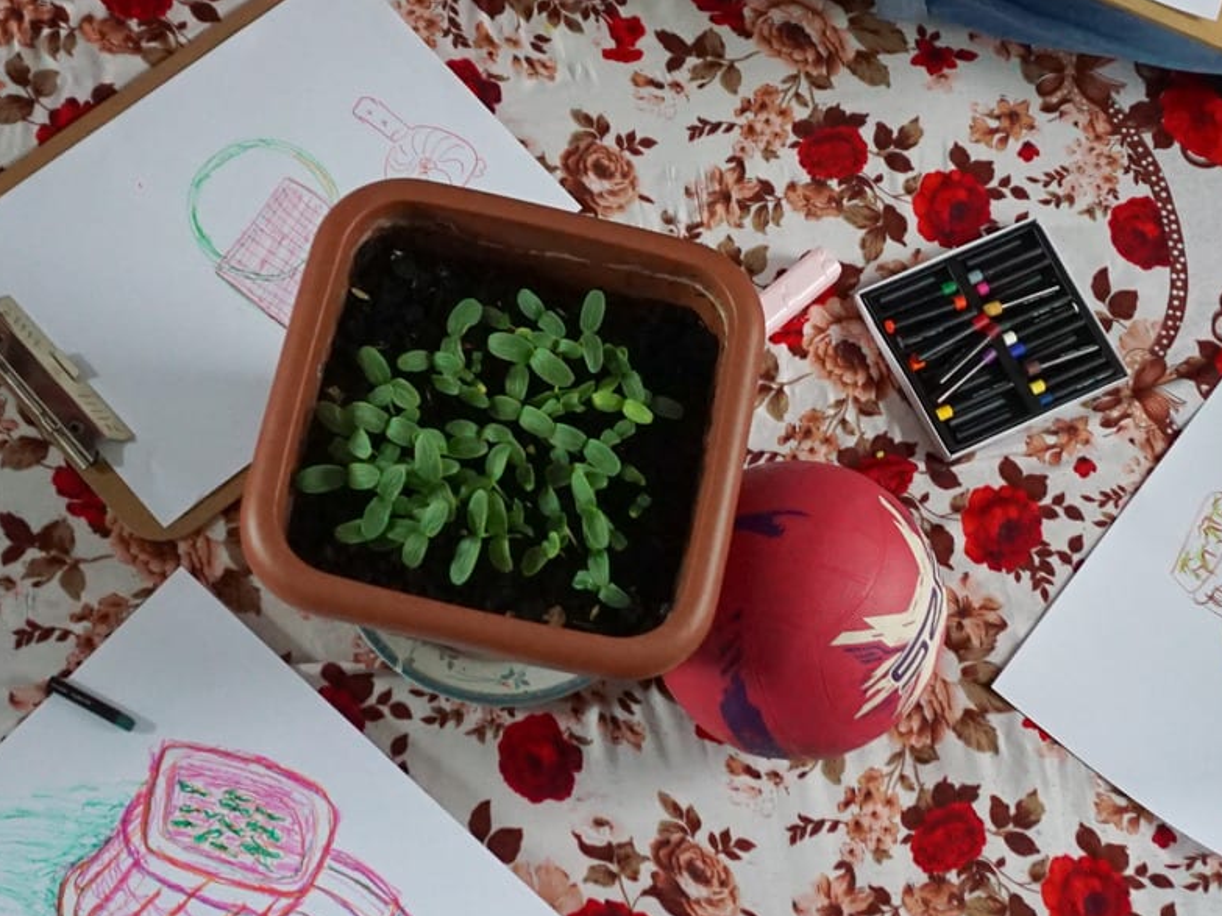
I'd like to know the width of the red ball. I need it in centimeters. Answer: 15.1 centimetres
Would a 16 centimetres slot accommodate the terracotta square plant pot widthwise? True or false? Answer: false
Please work out how wide the set of colored markers is. I need it in centimeters. Answer: 13.5 centimetres
